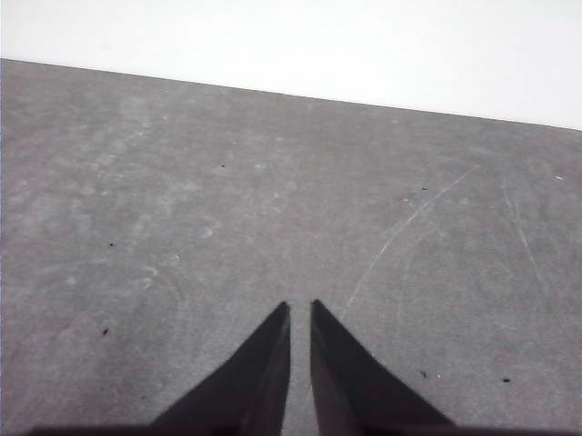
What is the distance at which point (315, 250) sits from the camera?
345mm

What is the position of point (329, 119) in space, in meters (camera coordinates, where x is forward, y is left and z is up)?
(0.613, -0.047, 0.146)

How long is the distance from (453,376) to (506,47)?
0.551m

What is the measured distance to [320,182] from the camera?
44.5cm

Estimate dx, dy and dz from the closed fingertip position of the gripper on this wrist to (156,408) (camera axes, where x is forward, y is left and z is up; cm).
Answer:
(9.4, 7.5, -7.1)

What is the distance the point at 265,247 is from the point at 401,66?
0.443m

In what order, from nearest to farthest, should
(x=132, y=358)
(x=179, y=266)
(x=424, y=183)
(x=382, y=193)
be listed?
(x=132, y=358)
(x=179, y=266)
(x=382, y=193)
(x=424, y=183)

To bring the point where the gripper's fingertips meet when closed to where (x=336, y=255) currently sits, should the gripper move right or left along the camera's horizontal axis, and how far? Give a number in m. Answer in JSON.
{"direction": "right", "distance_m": 0.031}

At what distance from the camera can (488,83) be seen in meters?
0.652

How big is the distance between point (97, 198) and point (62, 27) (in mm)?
427

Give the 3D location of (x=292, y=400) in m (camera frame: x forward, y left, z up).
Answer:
(0.230, 0.003, -0.103)

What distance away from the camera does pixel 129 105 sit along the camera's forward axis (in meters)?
0.560

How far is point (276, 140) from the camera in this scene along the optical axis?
0.525 metres

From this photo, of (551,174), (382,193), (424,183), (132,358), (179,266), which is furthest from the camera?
(551,174)

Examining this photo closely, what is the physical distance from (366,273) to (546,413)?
14.5 cm

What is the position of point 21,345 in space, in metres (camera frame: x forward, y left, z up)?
(0.237, 0.160, -0.074)

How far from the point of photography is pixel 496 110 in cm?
67.6

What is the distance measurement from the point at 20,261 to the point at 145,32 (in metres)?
0.467

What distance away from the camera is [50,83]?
59.5 centimetres

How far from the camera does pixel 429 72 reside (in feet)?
2.124

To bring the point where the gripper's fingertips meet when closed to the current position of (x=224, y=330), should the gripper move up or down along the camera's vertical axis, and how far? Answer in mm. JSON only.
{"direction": "down", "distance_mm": 44}

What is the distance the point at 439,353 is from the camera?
27.0 cm

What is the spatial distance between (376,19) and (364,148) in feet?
0.710

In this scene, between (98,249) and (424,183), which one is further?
(424,183)

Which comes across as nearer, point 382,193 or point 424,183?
point 382,193

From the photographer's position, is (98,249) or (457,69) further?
(457,69)

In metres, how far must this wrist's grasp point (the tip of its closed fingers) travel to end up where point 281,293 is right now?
0.178
